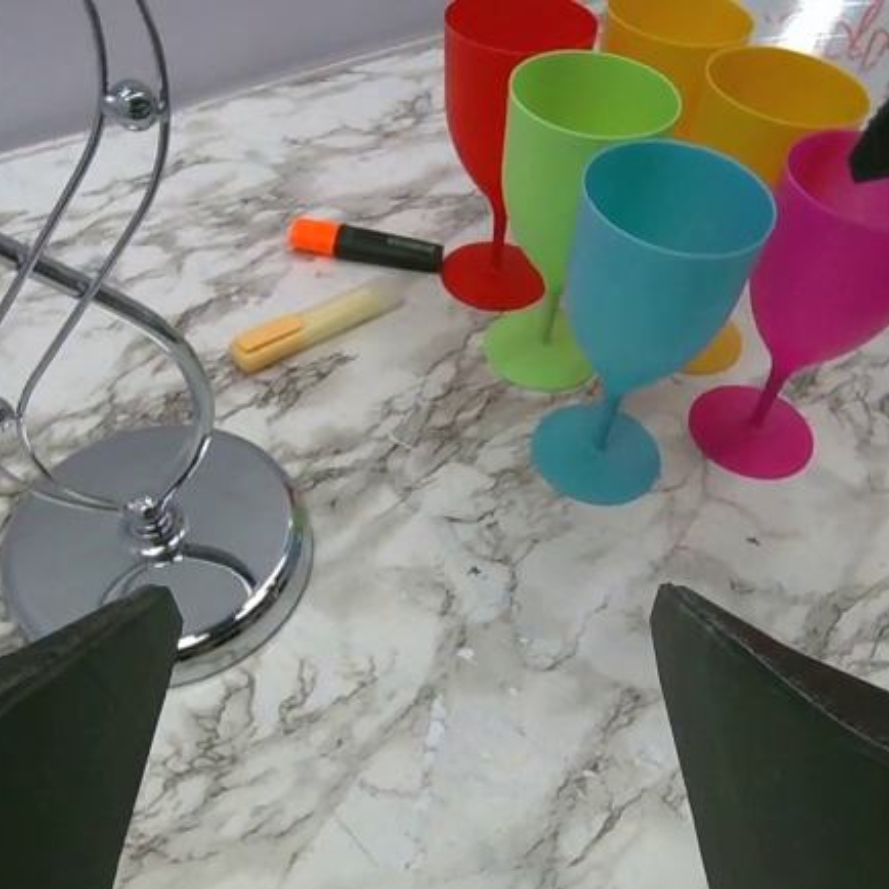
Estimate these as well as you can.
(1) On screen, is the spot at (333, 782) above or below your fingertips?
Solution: The spot at (333, 782) appears below the fingertips in the photo.
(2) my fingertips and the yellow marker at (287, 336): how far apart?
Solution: The gap is 369 millimeters.
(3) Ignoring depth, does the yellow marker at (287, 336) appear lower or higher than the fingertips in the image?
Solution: In the image, the yellow marker at (287, 336) appears higher than the fingertips.
